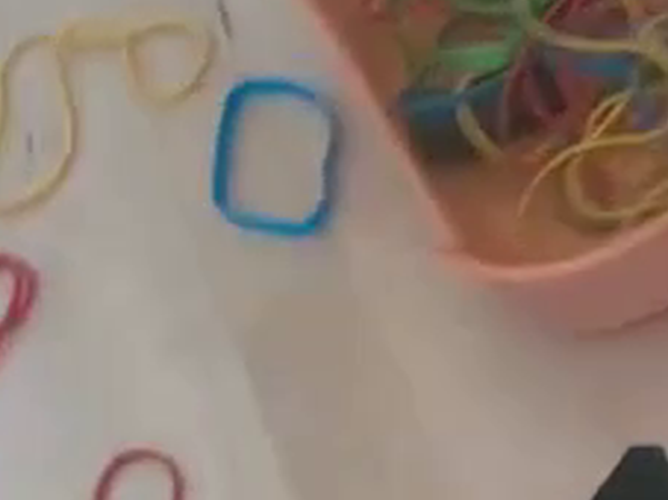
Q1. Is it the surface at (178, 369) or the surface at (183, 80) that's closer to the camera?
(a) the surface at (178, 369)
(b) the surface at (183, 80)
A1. a

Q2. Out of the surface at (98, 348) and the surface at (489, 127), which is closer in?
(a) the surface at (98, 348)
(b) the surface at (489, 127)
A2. b

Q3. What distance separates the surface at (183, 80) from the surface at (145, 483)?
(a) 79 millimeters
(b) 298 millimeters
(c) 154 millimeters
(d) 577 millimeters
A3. c

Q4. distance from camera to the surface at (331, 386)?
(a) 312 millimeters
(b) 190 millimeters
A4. a

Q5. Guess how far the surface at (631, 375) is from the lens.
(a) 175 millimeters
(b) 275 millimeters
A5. b

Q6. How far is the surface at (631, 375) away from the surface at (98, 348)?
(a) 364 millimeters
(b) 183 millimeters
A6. b

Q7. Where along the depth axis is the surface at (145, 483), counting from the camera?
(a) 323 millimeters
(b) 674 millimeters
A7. a

